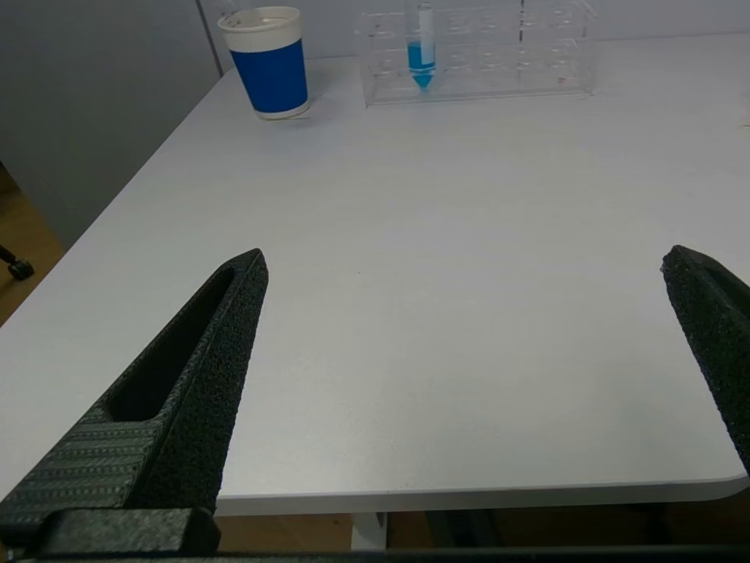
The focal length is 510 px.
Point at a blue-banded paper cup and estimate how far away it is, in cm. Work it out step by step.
Location: (261, 30)
Edge pixels: (236, 66), (303, 59)
Size in the image = sqrt((303 - 236)**2 + (66 - 59)**2) = 67 px
Actual size ~ 6.5 cm
Depth = focal length * actual size / size in the image = 510 * 6.5 / 67 = 49.5 cm
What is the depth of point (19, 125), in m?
0.814
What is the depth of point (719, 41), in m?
0.612
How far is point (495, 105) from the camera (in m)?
0.507
